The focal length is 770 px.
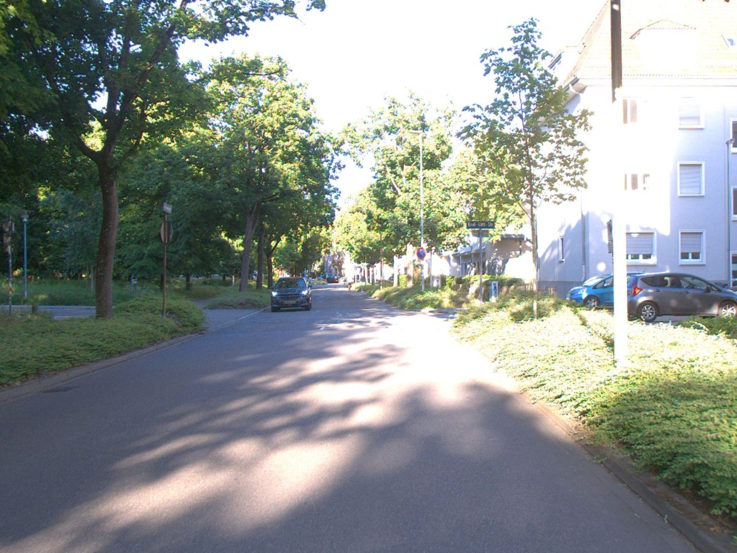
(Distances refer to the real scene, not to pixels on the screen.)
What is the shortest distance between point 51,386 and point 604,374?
338 inches

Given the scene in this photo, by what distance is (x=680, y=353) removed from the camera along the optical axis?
7.65 metres

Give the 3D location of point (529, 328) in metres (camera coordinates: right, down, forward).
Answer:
(2.91, 0.91, 13.88)

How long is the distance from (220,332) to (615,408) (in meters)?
16.6

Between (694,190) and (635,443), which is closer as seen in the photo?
(635,443)

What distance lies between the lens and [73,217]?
4073 centimetres

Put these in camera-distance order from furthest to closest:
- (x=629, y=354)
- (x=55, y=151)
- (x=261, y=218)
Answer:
(x=261, y=218) → (x=55, y=151) → (x=629, y=354)

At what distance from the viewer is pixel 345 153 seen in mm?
48174

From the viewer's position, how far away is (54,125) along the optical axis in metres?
22.6

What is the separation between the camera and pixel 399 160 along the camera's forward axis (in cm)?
5110

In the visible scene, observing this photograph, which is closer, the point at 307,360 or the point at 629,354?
the point at 629,354

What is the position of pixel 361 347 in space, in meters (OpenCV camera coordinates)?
(-0.15, 1.46, 16.78)

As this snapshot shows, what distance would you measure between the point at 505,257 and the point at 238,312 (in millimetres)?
33838

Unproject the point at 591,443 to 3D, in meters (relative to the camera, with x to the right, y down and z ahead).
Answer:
(2.03, 1.46, 6.99)

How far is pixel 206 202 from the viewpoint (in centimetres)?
4211

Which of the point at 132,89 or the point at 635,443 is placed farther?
the point at 132,89

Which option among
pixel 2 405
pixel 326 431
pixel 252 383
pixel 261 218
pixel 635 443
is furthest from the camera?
pixel 261 218

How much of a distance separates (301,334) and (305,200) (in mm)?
36560

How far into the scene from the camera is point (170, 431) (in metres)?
7.92

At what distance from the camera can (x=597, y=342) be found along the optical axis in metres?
9.73

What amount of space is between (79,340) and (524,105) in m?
9.75

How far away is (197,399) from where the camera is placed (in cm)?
1001

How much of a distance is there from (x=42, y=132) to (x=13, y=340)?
11.4 m
